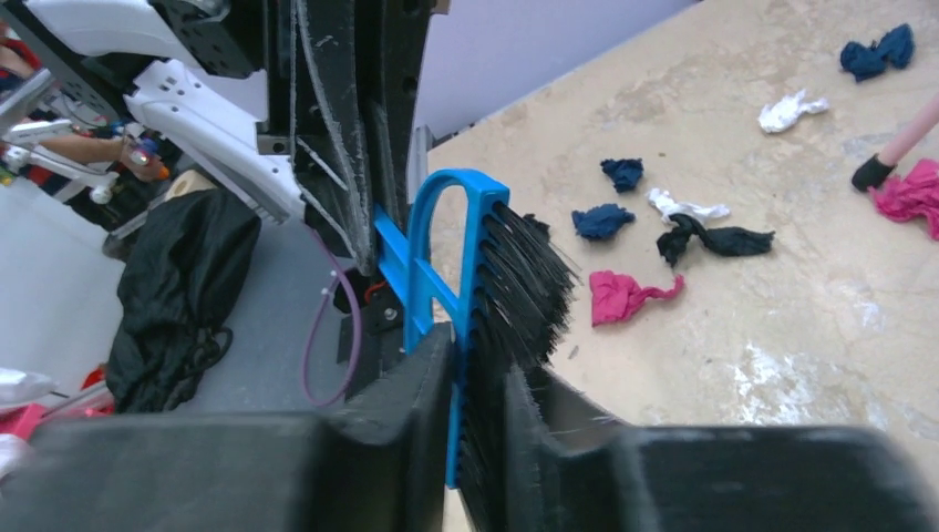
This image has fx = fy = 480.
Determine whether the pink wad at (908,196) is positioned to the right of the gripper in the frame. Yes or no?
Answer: Yes
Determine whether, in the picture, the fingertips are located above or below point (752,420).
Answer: Above
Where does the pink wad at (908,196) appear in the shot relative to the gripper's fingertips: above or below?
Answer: Above
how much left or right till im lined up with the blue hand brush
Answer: Right: 9 mm
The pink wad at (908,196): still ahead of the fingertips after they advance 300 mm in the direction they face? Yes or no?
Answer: No
